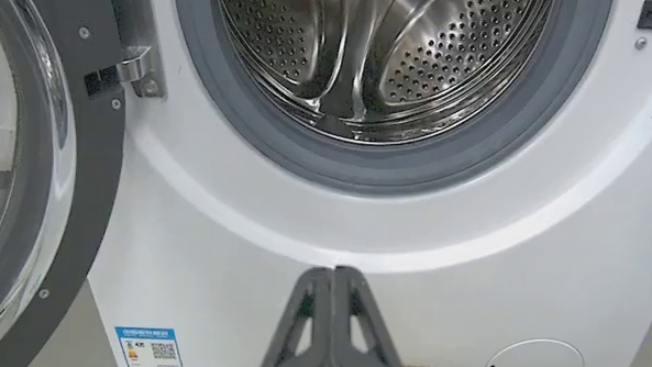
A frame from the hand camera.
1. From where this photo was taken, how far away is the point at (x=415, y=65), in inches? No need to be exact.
Roughly 31 inches.
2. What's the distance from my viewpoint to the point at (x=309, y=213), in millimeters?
Roughly 525 millimeters.
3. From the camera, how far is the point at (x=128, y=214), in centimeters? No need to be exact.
Roughly 52 centimeters.
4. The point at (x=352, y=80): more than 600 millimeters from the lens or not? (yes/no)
Yes.
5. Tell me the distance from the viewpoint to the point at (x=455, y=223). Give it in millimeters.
Roughly 516 millimeters.
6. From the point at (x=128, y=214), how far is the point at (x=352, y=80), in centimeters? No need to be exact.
Roughly 43 centimeters.
